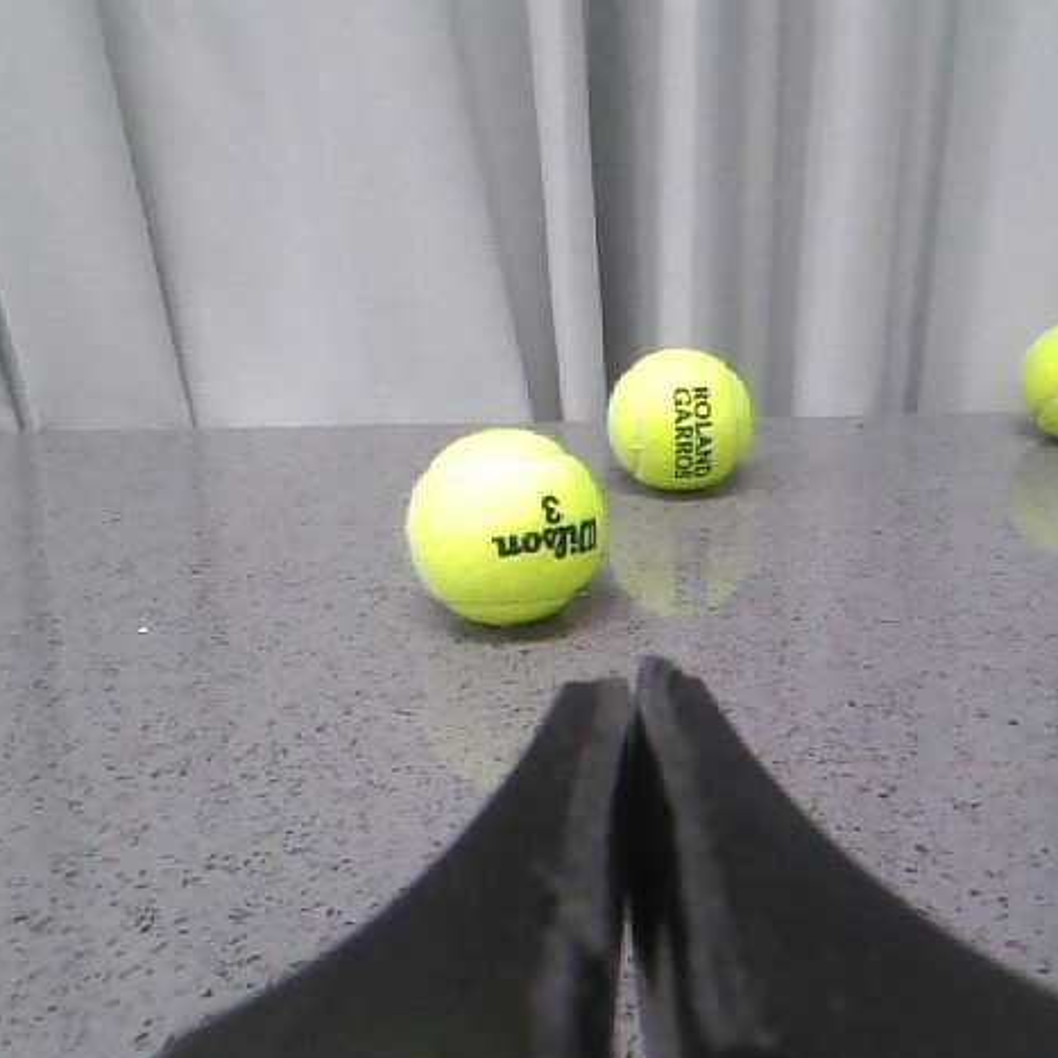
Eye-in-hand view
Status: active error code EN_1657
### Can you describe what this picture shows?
Yellow-green tennis balls sit on a shiny speckled grey surface in front of a pale curtain, with a dark gripper pointing in from the bottom and one ball cut off by the right edge.

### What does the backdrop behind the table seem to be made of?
It seems to be made of pale grey fabric, hanging in folds like a curtain.

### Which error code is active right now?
The active error code is EN_1657.

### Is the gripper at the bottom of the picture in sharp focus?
No, the gripper looks somewhat blurry.

### the item near (508, 526), width
Measure in inches.
2.7

